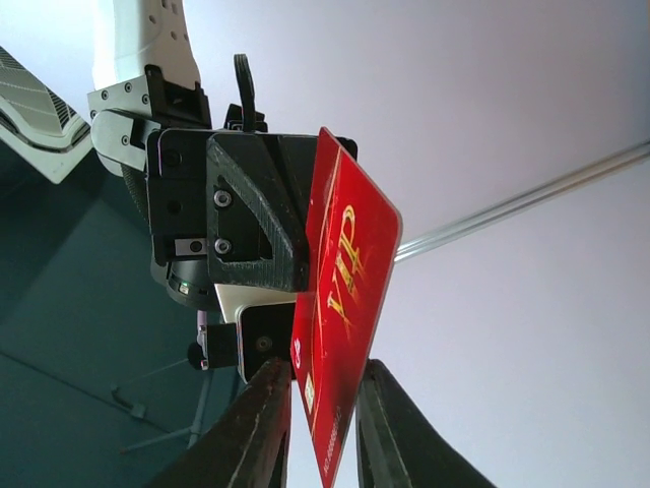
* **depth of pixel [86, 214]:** 1.76 metres
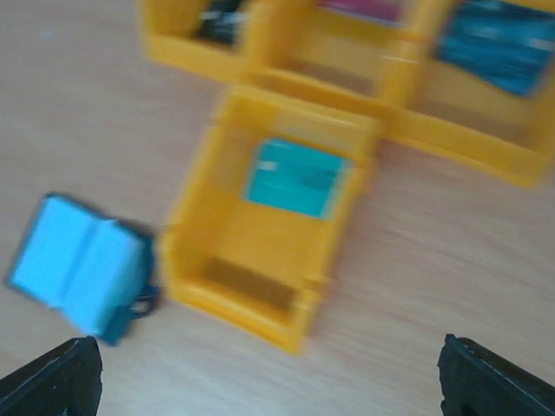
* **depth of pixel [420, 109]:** 0.36 metres
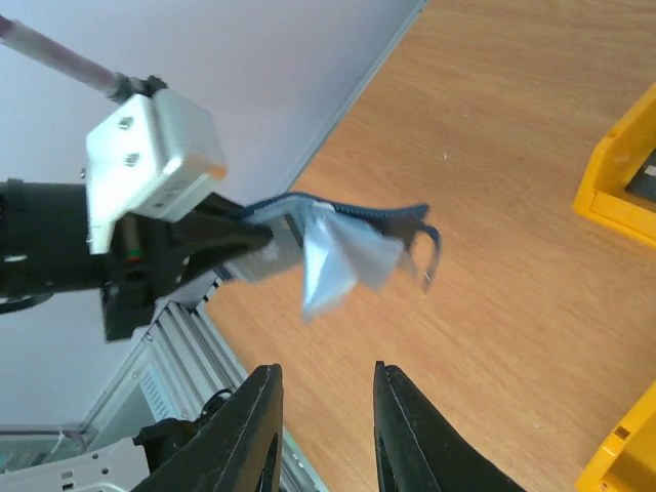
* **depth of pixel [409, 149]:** 0.55 metres
